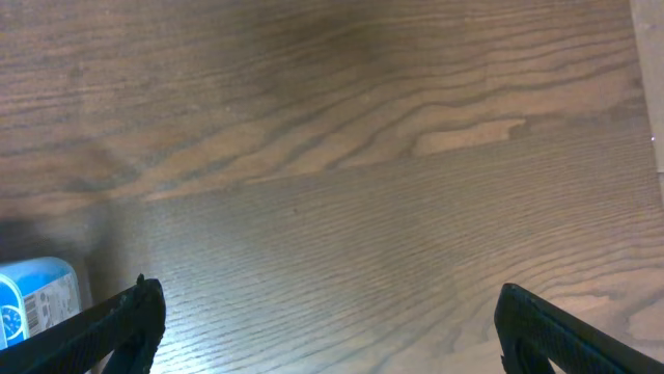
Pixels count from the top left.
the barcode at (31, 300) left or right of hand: Left.
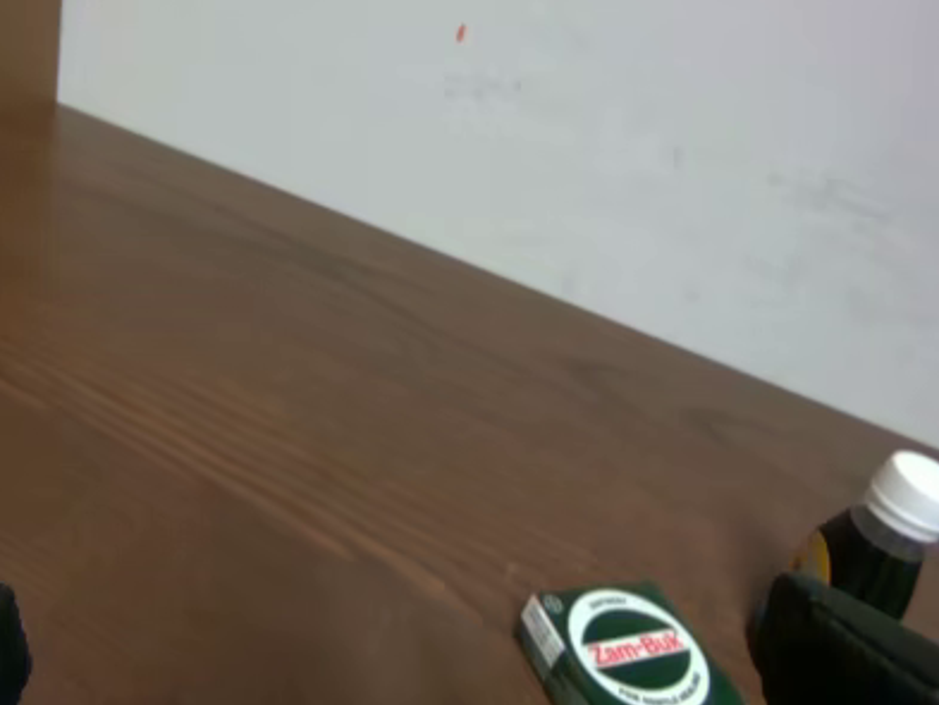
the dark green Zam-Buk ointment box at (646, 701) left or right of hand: Right.
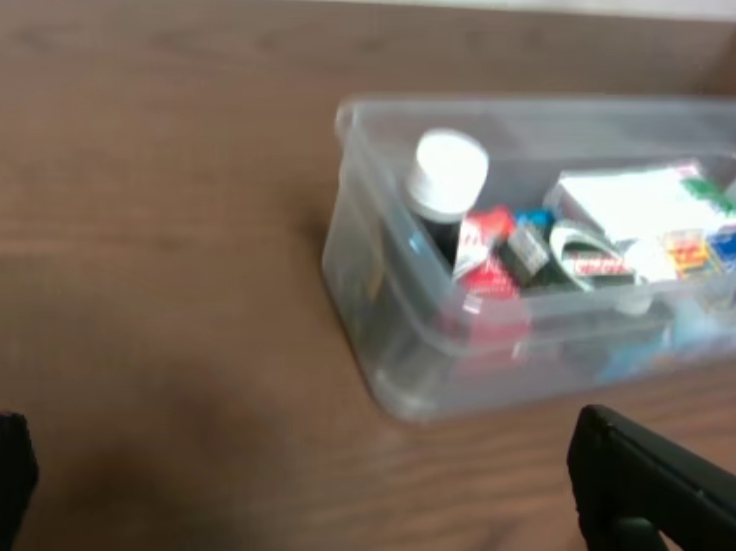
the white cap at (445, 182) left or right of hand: Right.
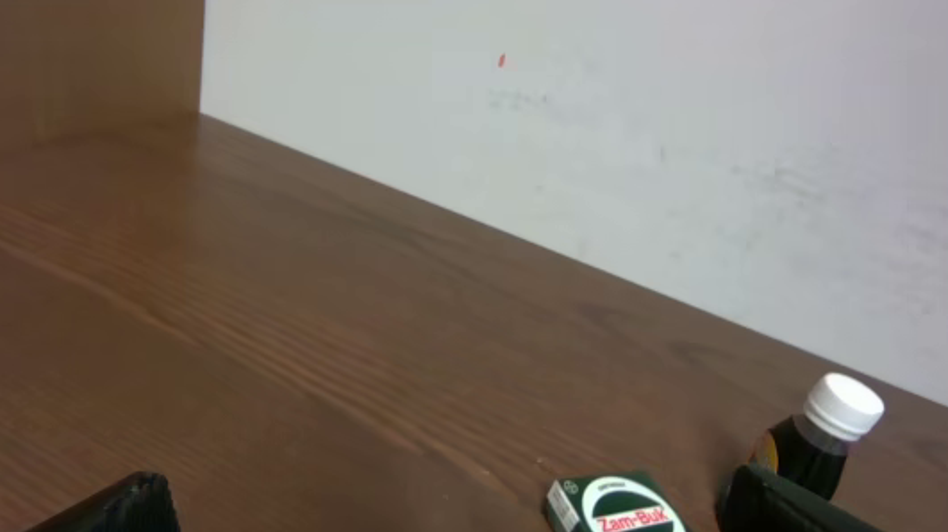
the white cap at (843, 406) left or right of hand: Right.
